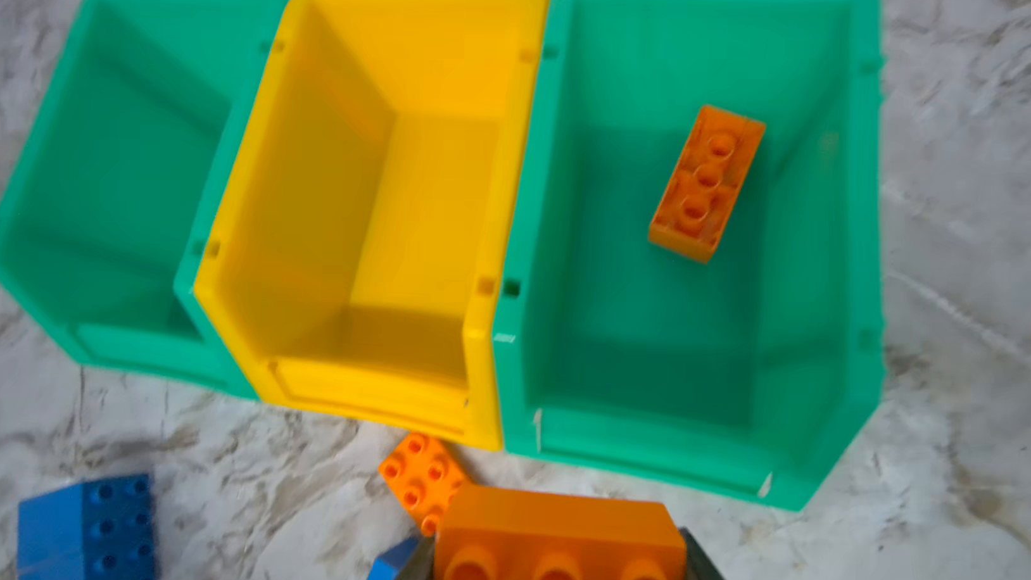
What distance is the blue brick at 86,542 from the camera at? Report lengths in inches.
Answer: approximately 8.3 in
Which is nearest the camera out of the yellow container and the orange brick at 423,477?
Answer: the orange brick
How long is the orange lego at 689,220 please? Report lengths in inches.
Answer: approximately 2.7 in
